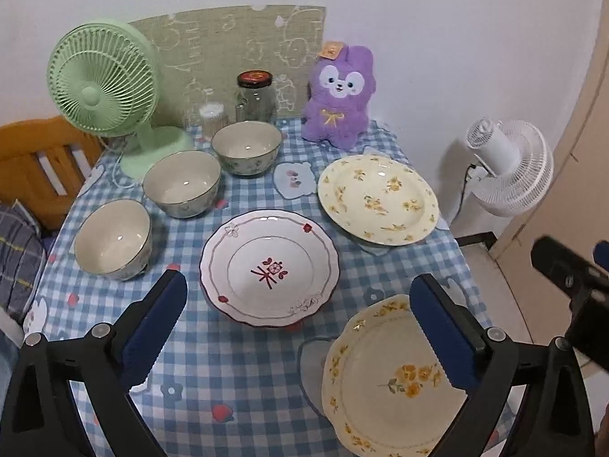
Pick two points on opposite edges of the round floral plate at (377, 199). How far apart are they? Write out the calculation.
Physical size ≈ 20.8 cm
Edges: (320, 175), (436, 225)
Apparent size = √((436 − 320)² + (225 − 175)²) = 126 px
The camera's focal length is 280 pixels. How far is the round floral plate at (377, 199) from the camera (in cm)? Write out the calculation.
Depth = focal length × physical size / apparent size = 280 × 20.8 / 126 = 46.2 cm
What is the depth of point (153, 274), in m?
0.351
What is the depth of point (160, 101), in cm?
57.6
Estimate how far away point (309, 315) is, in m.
0.294
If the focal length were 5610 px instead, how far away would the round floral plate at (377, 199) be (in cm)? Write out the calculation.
Depth = focal length × physical size / apparent size = 5610 × 20.8 / 126 = 926.1 cm
